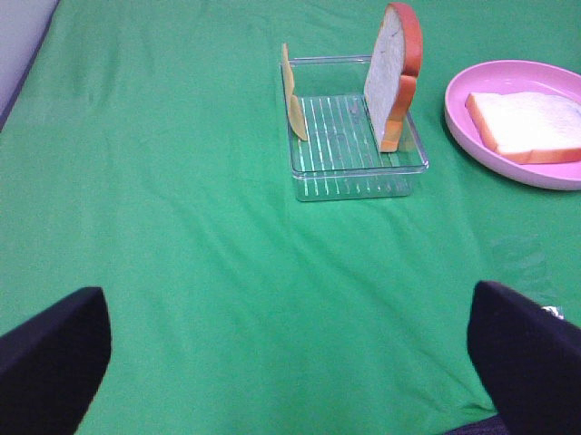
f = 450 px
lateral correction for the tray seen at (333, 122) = right
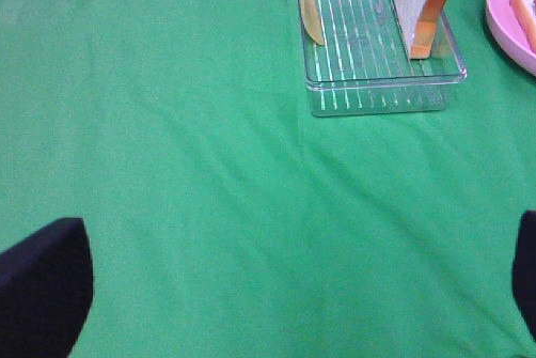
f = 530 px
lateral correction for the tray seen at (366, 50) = right
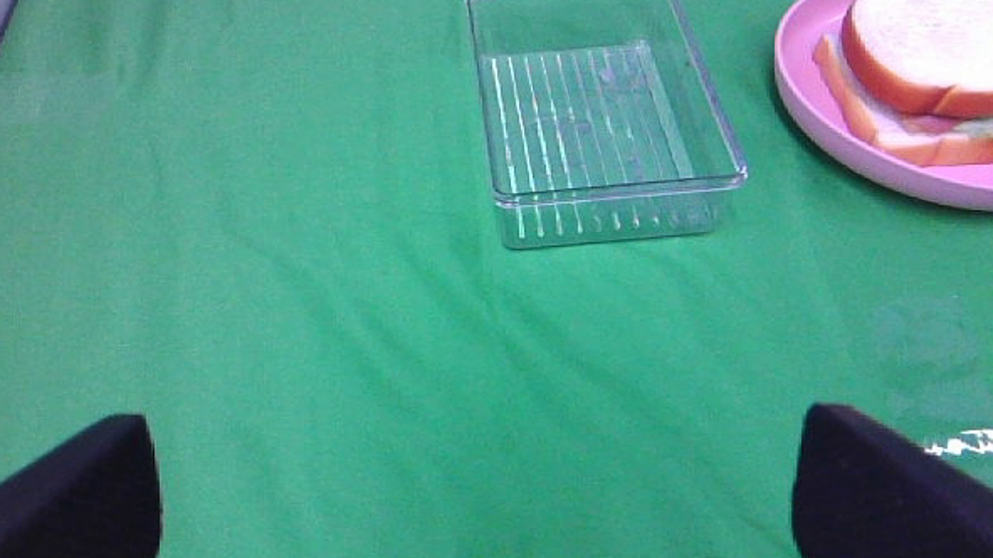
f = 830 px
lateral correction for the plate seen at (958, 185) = right
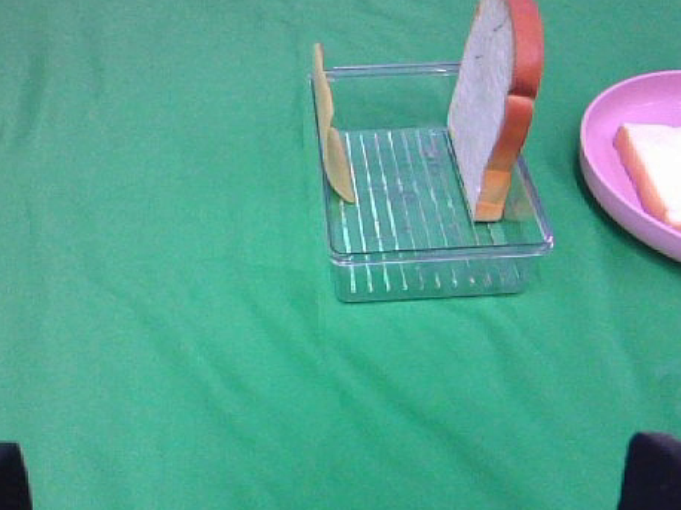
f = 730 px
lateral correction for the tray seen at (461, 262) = right
